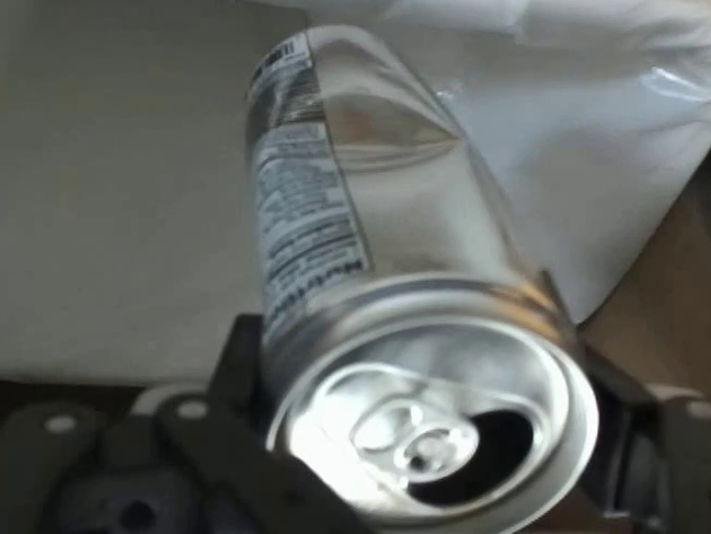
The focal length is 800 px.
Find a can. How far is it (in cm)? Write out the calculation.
Location: (400, 229)
Opposite edges: (262, 292), (544, 274)
Apparent size = √((544 − 262)² + (292 − 274)²) = 283 px
Real size ≈ 5.0 cm
Depth = focal length × real size ÷ apparent size = 800 × 5.0 ÷ 283 = 14.1 cm
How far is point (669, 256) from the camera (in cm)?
34.4
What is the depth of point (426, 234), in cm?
14.3
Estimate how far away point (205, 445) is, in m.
0.11
